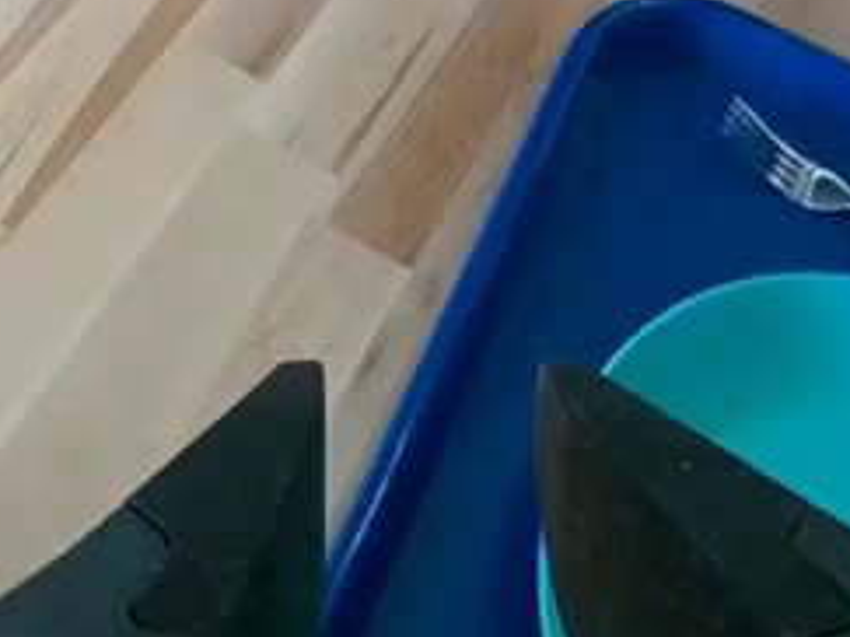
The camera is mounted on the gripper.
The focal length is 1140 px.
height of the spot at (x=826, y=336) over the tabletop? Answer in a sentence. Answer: Its height is 26 mm.
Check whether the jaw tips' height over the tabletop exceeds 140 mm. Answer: yes
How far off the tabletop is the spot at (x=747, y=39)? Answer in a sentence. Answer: Its height is 20 mm.
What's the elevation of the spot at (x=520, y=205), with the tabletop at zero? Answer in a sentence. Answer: It's 18 mm up.
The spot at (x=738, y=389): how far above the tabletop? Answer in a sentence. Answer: Its height is 15 mm.
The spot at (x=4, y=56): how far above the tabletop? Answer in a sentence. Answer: It's 0 mm up.
